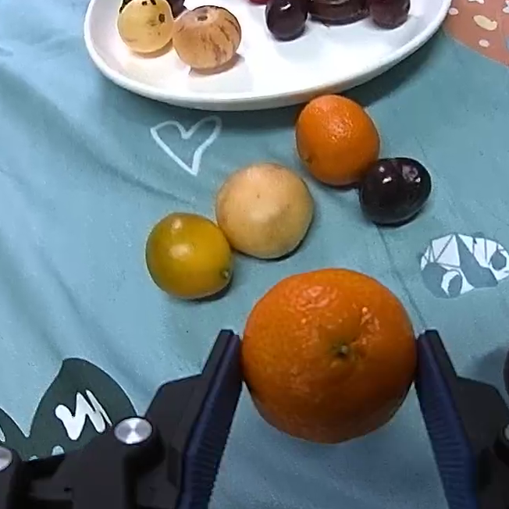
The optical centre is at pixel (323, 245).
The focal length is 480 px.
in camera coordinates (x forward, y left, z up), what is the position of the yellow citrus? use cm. (19.9, 5.9, -1.6)
